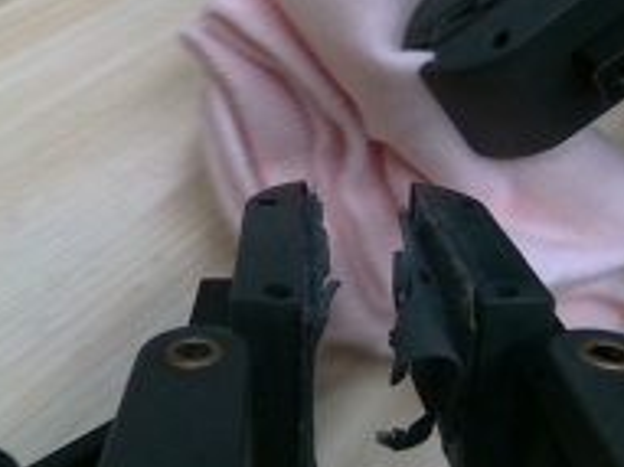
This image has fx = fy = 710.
What's the distance to pixel (449, 99) from the camera position? Reply in plain English.
The z-distance from the camera to pixel (449, 99) is 4.1 inches.
In this picture, how far from the camera is the cloth at pixel (341, 96)? Reply in plain English.
Looking through the camera, the cloth at pixel (341, 96) is about 4.5 inches away.
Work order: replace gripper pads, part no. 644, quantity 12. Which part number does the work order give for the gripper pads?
Part no. 644
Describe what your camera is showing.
Two black gripper fingers with torn, peeling inner pads point toward a crumpled pink cloth on a light wood-grain surface, with another black mechanical part at the upper right.
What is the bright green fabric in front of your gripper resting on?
The fabric is pink, not green; it's on a pale wood-grain surface.
Measure pixel (83, 269) to the cloth at pixel (341, 96), straight line. Reply in plain English.
Pixel (83, 269) and the cloth at pixel (341, 96) are 2.1 inches apart.
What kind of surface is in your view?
It is a light-coloured surface with a wood grain.
